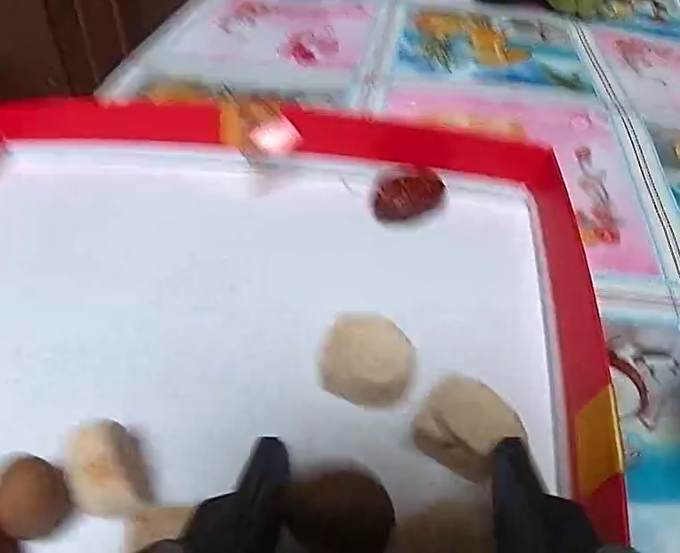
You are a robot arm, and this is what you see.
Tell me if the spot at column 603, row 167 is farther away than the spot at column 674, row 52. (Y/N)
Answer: N
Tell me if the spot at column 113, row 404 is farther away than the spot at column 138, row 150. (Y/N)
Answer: N
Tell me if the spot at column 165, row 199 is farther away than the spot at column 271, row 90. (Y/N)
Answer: N
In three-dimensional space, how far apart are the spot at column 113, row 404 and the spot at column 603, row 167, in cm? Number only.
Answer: 23.0
